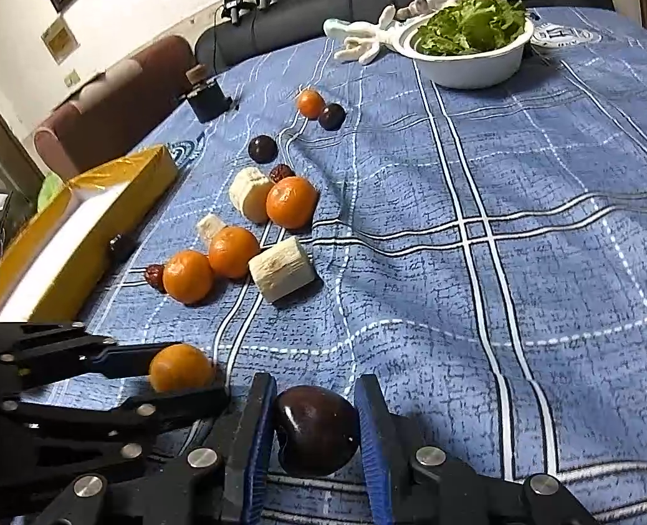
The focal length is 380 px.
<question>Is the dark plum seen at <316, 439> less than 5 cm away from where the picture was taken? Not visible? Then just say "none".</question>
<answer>nope</answer>
